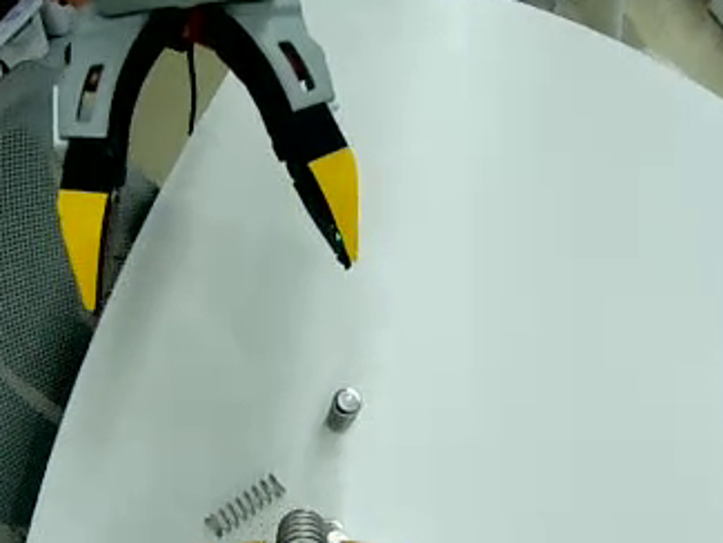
Input: closer one? point (365, 492) / point (377, 292)
Tell me briefly.
Output: Looking at point (365, 492) and point (377, 292), what sits nearer the lens is point (365, 492).
Input: Point (365, 183) and point (365, 492): distance? Tell me briefly.
Output: As the crow flies, point (365, 183) to point (365, 492) is 0.241 m.
Input: Which is closest to the camera between point (377, 504) and point (441, 208)? Tell me briefly.
Output: Out of point (377, 504) and point (441, 208), closest to the camera is point (377, 504).
Input: Are the camera and point (586, 350) separated by more than 0.2 m? Reply YES or NO.
Output: YES
Input: distance camera point (365, 183)
Tell me briefly.
Output: The camera sees point (365, 183) at a depth of 0.386 m.
Input: Compute the depth of point (550, 259) in camera coordinates. Tell me briefly.
Output: The z-distance from the camera to point (550, 259) is 0.373 m.
Input: Distance from point (377, 292) to point (586, 350)? Tell me briefly.
Output: The segment joining point (586, 350) and point (377, 292) has a length of 0.173 m.
